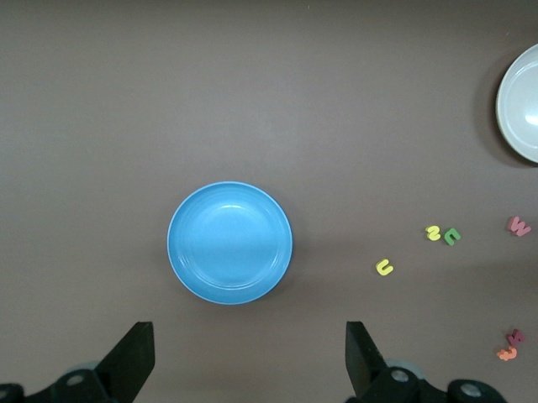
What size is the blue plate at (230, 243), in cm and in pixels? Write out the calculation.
Physical size ≈ 19.8 cm
Edge pixels: (167, 243), (292, 243)
Apparent size = 292 − 167 = 125 px
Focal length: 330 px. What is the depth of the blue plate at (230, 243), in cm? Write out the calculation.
Depth = focal length × physical size / apparent size = 330 × 19.8 / 125 = 52.3 cm
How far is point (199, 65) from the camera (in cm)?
51.4
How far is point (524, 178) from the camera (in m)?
0.547
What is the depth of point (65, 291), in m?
0.535
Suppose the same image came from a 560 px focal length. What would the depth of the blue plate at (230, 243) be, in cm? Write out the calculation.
Depth = focal length × physical size / apparent size = 560 × 19.8 / 125 = 88.7 cm
